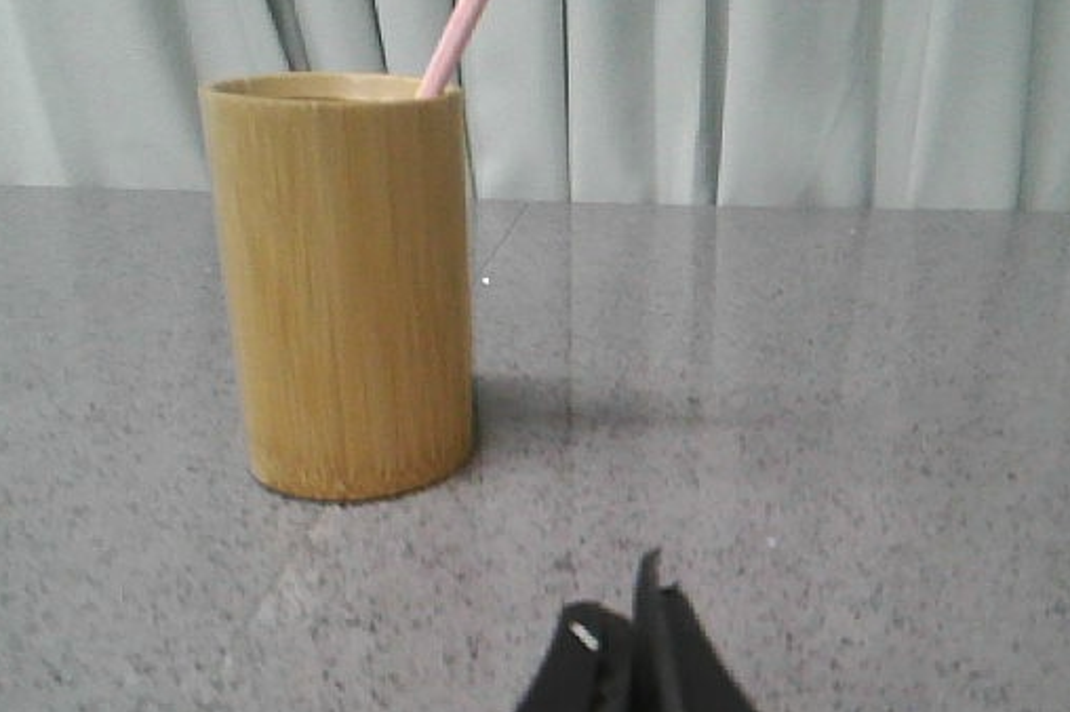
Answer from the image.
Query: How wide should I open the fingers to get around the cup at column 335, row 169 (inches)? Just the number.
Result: 3.0
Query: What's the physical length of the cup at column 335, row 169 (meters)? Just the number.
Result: 0.153
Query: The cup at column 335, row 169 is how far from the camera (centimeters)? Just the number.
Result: 30.9
